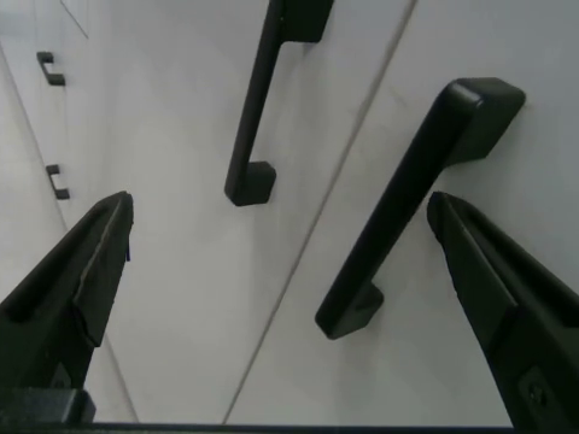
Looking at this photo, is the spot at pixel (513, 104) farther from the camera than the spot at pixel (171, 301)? No
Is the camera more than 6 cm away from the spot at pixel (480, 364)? Yes
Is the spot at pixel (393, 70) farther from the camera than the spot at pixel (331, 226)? No
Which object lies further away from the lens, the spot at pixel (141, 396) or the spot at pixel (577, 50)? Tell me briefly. Probably the spot at pixel (141, 396).
